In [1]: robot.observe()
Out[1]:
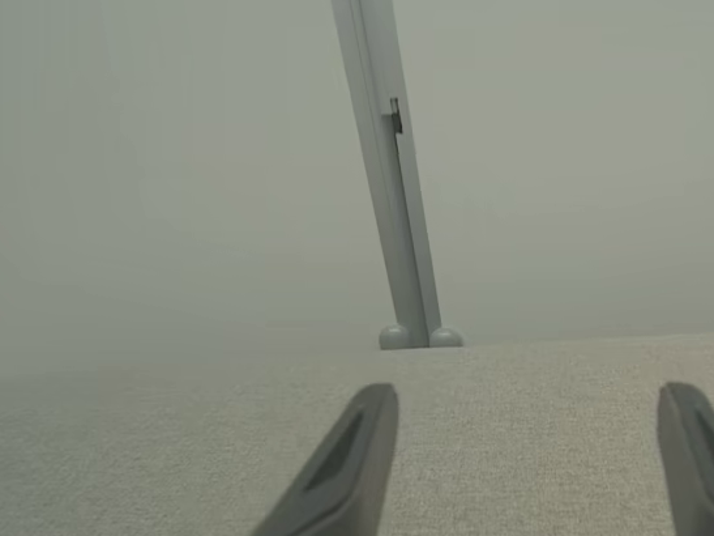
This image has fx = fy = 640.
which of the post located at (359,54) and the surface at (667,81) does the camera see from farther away post located at (359,54)
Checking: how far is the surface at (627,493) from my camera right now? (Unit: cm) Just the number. 26.6
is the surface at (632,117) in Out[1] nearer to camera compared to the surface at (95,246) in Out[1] yes
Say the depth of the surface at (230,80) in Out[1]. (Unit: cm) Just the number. 76.0
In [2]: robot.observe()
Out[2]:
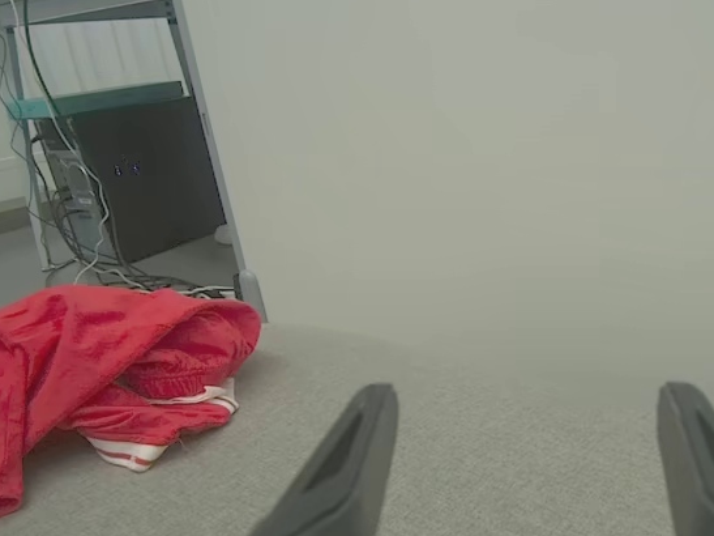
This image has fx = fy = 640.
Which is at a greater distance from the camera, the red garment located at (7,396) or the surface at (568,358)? surface at (568,358)
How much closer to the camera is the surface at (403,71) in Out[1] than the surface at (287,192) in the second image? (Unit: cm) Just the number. 42.0
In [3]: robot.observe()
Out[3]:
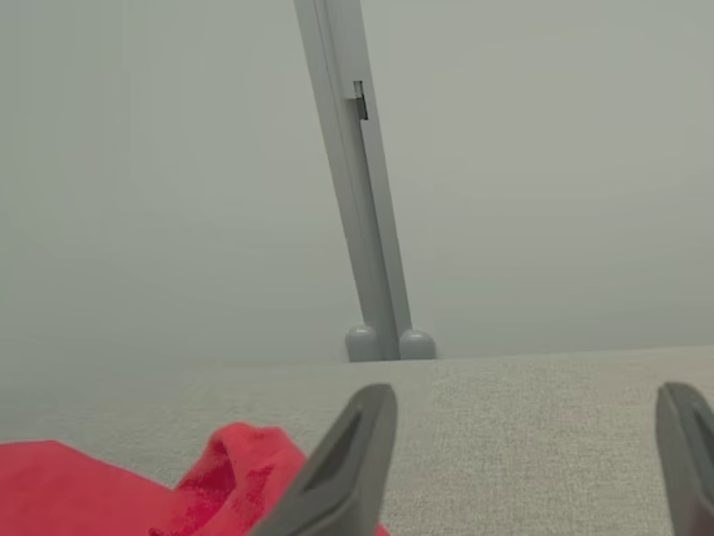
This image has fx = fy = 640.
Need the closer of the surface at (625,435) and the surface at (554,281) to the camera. surface at (625,435)
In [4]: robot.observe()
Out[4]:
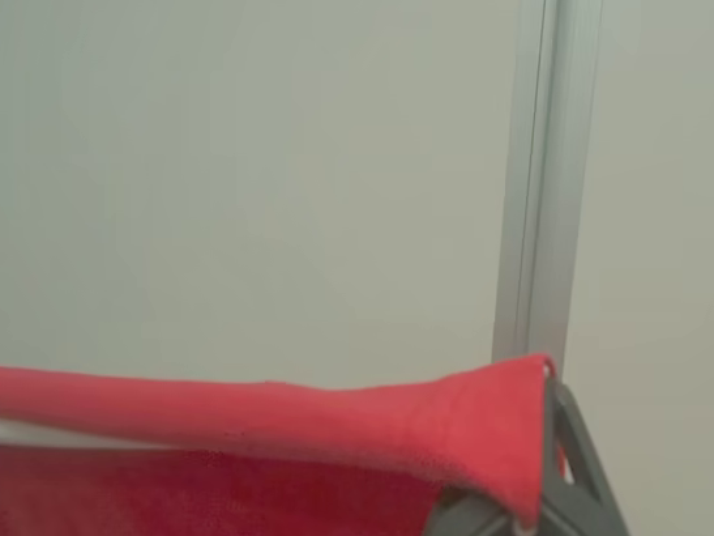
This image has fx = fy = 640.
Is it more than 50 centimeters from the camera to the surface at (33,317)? yes
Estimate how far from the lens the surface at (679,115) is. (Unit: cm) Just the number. 43.2
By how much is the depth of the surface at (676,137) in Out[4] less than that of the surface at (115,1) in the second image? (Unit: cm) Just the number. 102.7
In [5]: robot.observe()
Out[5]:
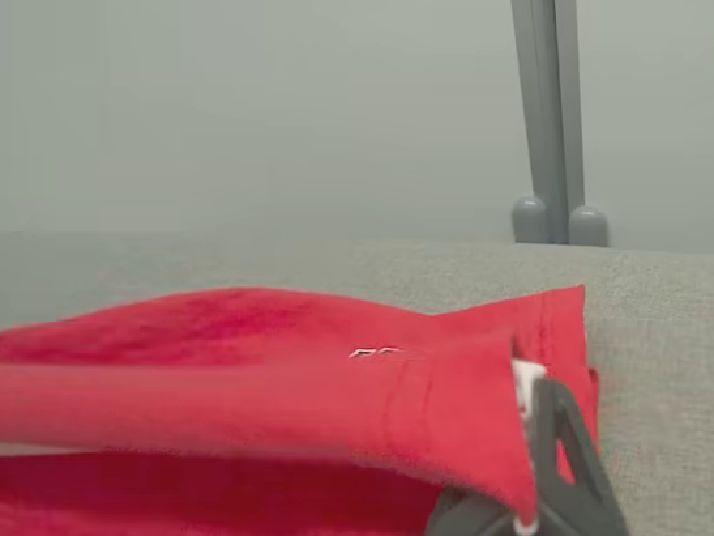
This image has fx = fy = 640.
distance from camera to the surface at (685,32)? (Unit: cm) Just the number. 50.5
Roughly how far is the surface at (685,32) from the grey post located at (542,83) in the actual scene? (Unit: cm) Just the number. 14.0
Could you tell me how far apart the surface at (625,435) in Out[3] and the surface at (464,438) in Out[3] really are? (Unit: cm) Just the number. 8.2
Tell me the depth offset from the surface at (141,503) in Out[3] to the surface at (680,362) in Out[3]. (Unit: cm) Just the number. 7.9
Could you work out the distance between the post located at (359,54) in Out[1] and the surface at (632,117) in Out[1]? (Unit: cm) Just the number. 28.9
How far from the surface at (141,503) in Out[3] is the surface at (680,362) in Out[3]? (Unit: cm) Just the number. 29.5
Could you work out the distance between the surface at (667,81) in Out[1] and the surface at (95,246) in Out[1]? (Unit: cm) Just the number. 69.2
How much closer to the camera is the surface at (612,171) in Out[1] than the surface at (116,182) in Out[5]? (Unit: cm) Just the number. 29.7
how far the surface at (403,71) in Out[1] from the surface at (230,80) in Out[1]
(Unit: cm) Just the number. 19.1
